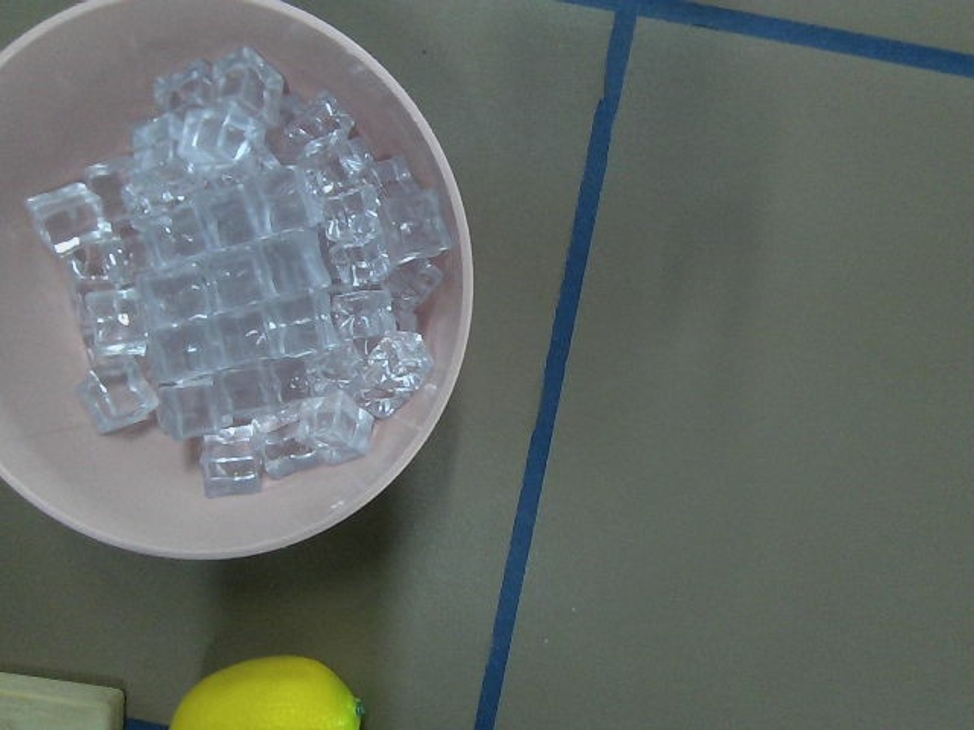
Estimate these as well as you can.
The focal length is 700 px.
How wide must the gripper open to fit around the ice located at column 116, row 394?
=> Looks like 1.1 in.
